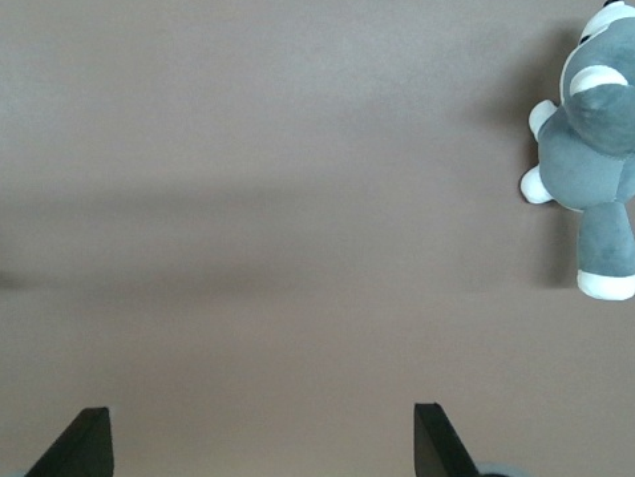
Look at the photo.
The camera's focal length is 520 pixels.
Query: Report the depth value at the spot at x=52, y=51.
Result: About 54.5 cm.
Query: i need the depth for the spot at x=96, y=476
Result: About 13.8 cm.
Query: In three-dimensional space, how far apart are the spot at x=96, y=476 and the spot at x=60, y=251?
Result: About 52.4 cm.
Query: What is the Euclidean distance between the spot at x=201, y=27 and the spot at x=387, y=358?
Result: About 43.9 cm.
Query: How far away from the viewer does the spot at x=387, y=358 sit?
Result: About 63.6 cm.
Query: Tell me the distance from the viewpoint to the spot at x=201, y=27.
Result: About 54.3 cm.
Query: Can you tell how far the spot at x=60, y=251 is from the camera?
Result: About 59.8 cm.
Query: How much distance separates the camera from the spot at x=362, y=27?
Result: About 54.6 cm.
